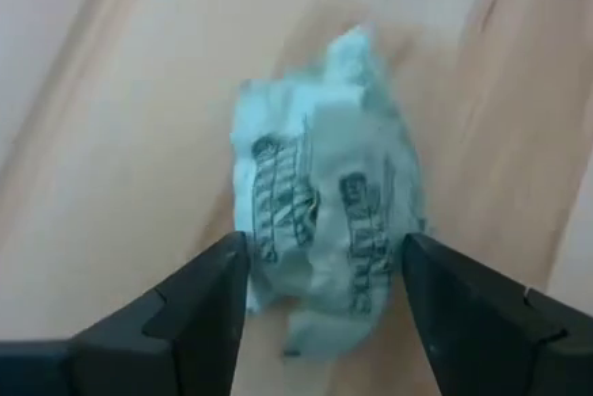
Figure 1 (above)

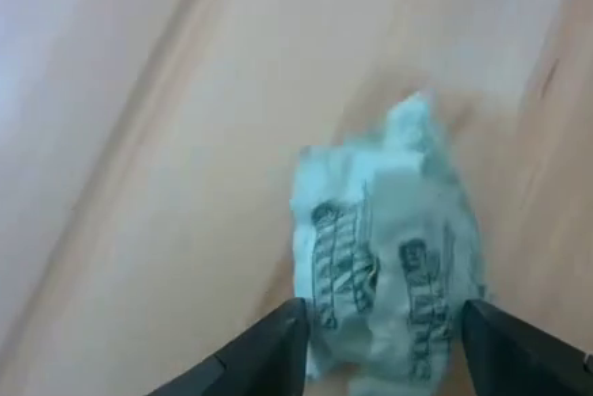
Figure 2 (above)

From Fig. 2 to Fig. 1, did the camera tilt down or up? down
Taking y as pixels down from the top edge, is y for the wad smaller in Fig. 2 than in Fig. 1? no
